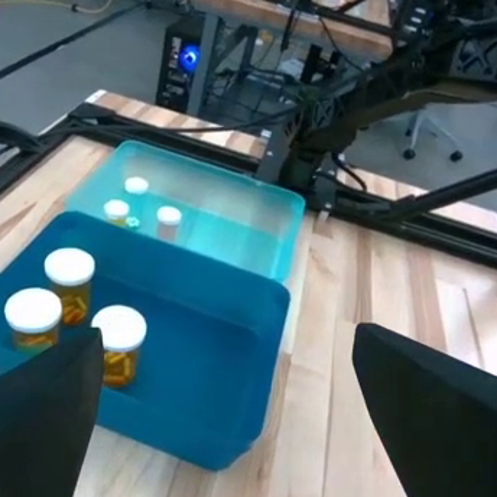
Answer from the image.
[request] Does the width of the white cap at (32, 309) exceed 6.2 centimetres?
[reply] no
[request] What 3D move in camera directions (left/right, up/down, forward/back) takes the yellowish bottle at (68, 262) to the position of the white cap at (32, 309)? No need to be exact.
[reply] 2 centimetres to the left / 4 centimetres down / 5 centimetres back
